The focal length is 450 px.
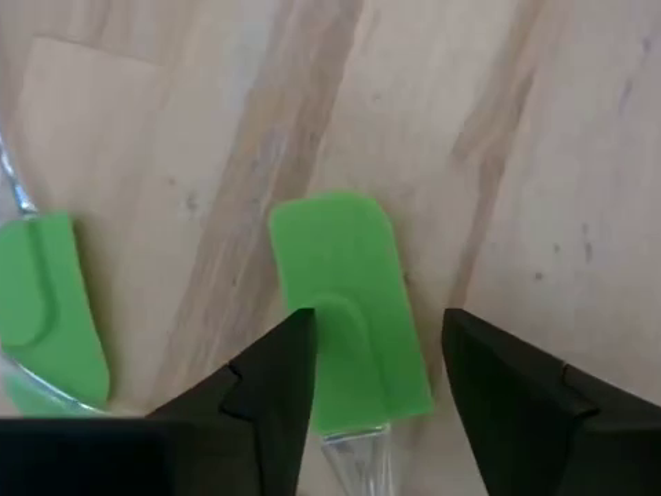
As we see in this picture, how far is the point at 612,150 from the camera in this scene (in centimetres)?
10.0

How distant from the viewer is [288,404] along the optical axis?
0.075m

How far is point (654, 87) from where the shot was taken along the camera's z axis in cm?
9.8

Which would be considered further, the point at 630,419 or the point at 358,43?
the point at 358,43

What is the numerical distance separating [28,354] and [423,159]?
0.116 meters

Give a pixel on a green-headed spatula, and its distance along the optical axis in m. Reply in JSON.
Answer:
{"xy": [350, 320], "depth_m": 0.104}

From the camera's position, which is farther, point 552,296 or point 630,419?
point 552,296

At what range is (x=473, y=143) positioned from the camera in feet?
0.342

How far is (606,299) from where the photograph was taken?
10.2cm

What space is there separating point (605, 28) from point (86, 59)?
0.127 meters

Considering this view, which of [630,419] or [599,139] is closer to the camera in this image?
[630,419]

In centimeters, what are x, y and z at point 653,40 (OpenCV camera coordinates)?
(7.2, -4.6, 9.8)

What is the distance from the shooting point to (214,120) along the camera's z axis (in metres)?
0.112

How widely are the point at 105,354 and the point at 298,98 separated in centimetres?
8.5

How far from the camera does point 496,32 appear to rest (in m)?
0.102

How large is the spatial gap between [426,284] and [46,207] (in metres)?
0.103

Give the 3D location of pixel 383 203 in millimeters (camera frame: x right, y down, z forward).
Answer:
(13, -11, 108)

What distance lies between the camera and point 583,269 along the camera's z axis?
10.2 cm
